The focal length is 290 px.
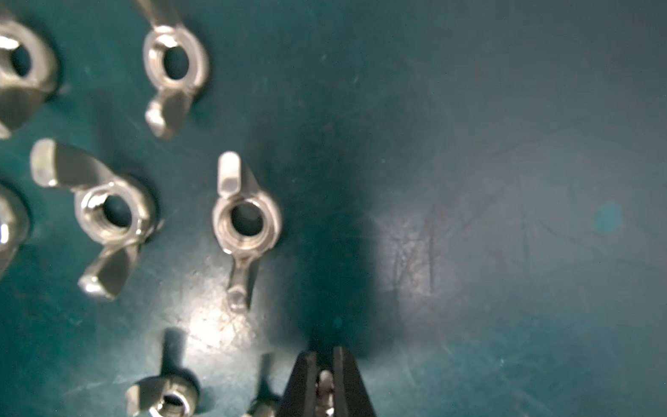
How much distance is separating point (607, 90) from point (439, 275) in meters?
0.069

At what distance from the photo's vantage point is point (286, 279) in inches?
3.70

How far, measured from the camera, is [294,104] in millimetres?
82

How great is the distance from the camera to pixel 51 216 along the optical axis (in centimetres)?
8.1

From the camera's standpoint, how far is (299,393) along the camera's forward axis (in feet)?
0.251

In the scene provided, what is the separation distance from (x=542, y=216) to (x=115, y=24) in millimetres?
137

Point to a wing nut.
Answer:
[324, 394]

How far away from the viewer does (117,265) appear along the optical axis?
2.95 inches

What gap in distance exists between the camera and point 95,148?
0.078 metres

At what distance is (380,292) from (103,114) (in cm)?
10.0

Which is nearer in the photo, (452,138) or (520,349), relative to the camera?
(452,138)

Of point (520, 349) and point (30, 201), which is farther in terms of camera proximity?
point (520, 349)

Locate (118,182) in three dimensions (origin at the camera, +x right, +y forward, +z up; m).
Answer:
(-0.061, 0.075, 0.007)

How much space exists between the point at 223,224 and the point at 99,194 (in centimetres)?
3.6

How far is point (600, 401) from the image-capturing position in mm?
120

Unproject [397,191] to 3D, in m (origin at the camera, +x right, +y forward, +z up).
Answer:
(0.019, 0.091, 0.005)

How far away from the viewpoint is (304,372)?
0.085 metres
